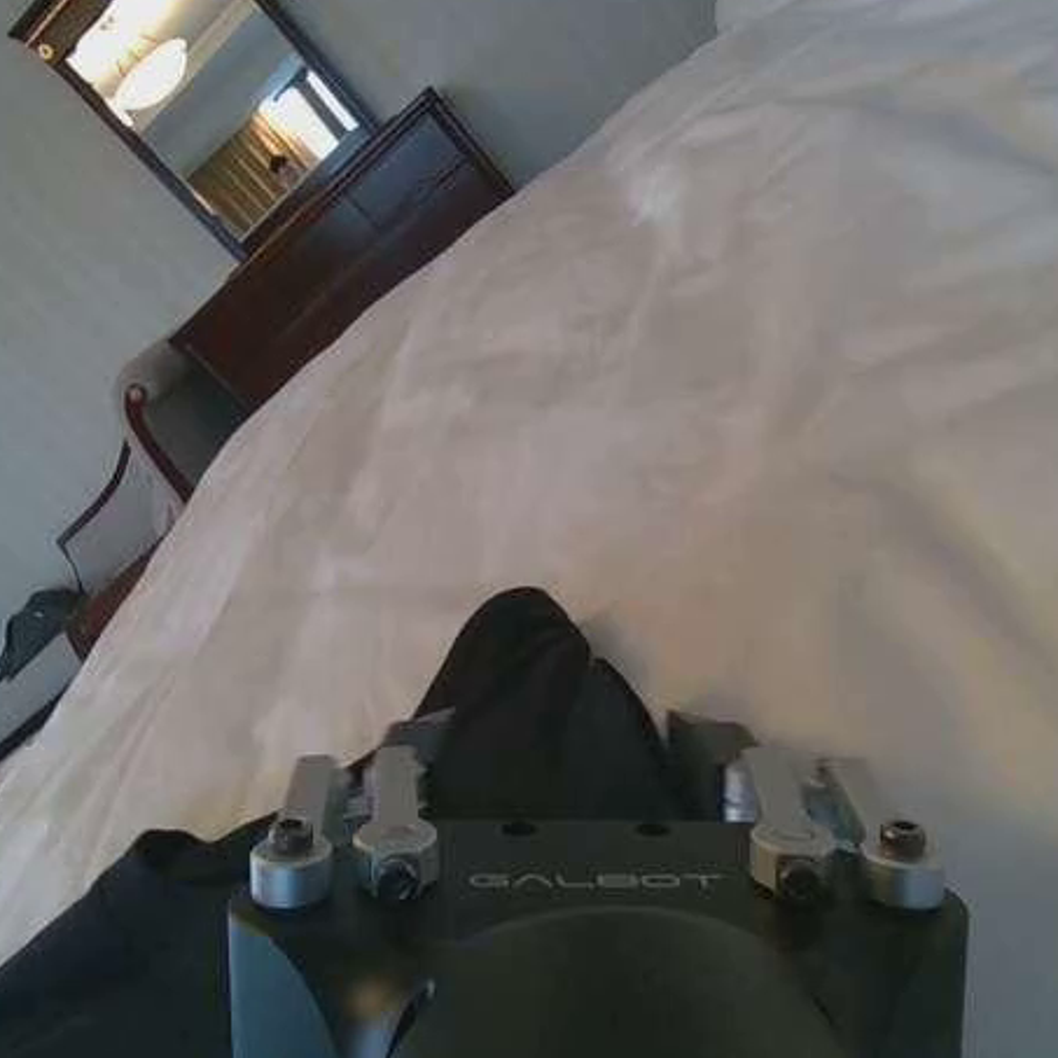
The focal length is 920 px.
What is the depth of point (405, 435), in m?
0.638
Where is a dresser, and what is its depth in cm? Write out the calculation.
Location: (419, 185)
Edge pixels: (202, 370), (473, 138)
Span in pixels = √((473 - 202)² + (370 - 138)²) = 357 px
Actual span ≈ 108.9 cm
Depth = focal length · actual span / span in pixels = 920 · 108.9 / 357 = 280.6 cm
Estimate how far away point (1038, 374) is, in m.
0.245
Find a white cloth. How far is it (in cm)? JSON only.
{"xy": [860, 379], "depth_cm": 30.6}
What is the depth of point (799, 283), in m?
0.377
